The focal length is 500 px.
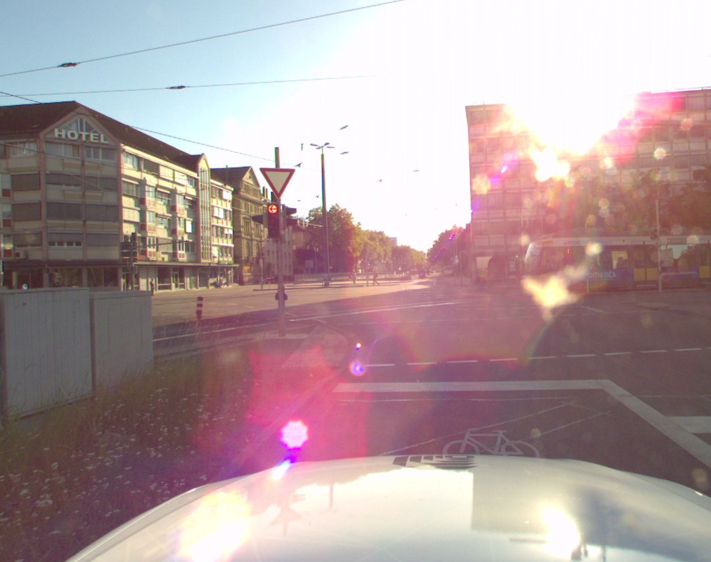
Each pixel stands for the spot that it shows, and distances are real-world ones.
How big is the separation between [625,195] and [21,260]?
60245 mm

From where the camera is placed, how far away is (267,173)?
1215 cm

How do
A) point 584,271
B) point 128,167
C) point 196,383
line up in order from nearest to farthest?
1. point 196,383
2. point 584,271
3. point 128,167

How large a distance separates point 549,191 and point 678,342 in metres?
40.9

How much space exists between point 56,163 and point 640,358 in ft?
197

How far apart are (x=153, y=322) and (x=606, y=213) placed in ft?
175

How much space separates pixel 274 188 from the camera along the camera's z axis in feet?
40.0

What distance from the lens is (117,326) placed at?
5745mm

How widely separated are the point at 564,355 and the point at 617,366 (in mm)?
1167

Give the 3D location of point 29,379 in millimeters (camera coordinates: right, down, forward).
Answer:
(-2772, 835, 4845)

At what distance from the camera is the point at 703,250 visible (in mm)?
27770

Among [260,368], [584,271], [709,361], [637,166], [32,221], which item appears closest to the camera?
[260,368]

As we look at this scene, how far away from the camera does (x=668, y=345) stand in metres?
8.55

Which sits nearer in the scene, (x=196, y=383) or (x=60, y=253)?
(x=196, y=383)

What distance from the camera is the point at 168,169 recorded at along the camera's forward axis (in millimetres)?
67224

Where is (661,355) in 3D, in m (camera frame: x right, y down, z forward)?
(5.15, 1.24, 7.68)

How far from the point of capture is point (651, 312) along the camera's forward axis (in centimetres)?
1441

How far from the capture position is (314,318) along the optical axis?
657 inches

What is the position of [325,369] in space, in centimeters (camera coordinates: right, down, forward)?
(-36, 127, 753)

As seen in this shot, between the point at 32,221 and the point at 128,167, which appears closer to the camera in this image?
the point at 32,221

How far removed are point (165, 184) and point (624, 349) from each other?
66117mm

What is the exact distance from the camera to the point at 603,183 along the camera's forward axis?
45218 mm

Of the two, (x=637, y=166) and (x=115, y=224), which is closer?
(x=637, y=166)
